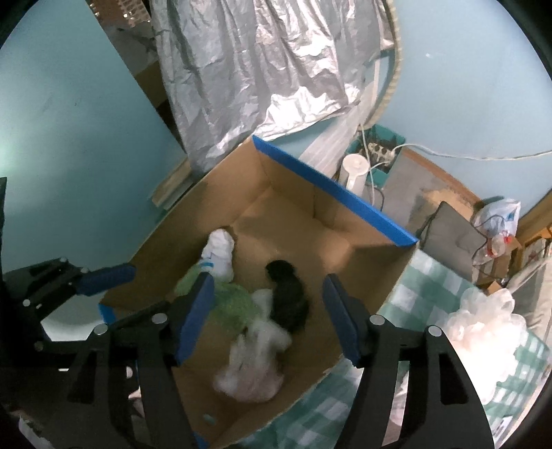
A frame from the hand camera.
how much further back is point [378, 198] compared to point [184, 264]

Roughly 0.724 m

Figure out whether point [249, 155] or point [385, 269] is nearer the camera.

Point [385, 269]

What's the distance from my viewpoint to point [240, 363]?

Roughly 0.211 m

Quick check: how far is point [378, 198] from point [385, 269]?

Roughly 0.928 m

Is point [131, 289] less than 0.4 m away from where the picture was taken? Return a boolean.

True

